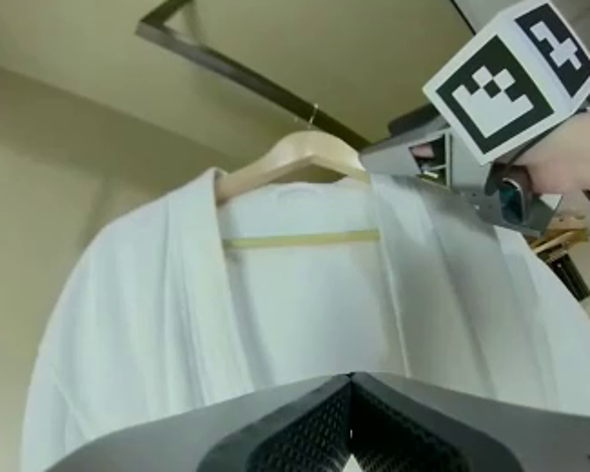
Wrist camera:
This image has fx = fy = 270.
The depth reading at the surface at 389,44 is 45.4cm.
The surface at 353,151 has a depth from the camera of 31.5cm.
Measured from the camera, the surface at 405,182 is 25.4cm away.
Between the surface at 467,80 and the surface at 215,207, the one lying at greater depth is the surface at 215,207.
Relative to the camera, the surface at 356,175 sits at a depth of 29.9cm.
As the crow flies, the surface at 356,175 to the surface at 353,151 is 3.7cm.
